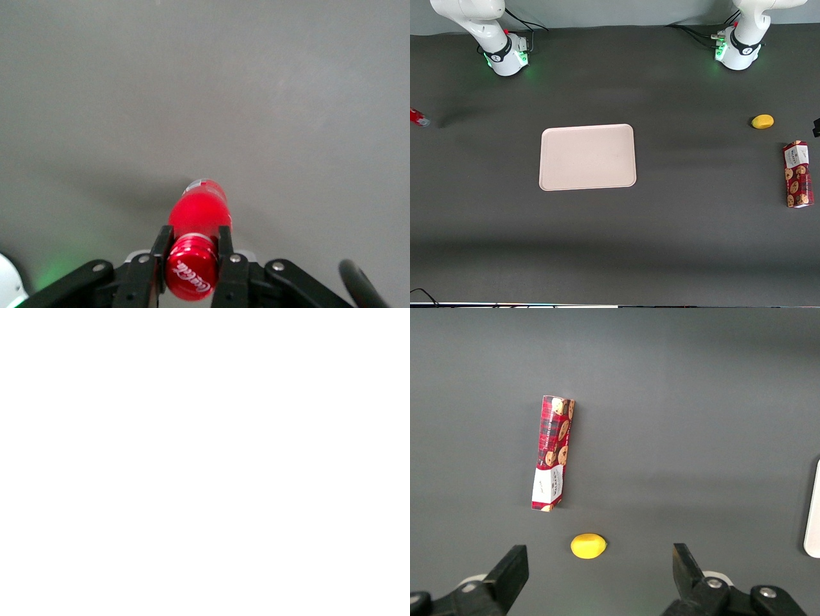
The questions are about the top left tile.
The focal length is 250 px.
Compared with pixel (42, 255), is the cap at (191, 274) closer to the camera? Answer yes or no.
Yes.
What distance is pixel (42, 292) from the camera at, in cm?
9.1
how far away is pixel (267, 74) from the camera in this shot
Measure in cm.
38.2
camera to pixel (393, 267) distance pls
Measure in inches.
16.5
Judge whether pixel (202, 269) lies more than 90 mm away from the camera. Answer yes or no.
Yes.
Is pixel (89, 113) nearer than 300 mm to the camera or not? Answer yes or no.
No.
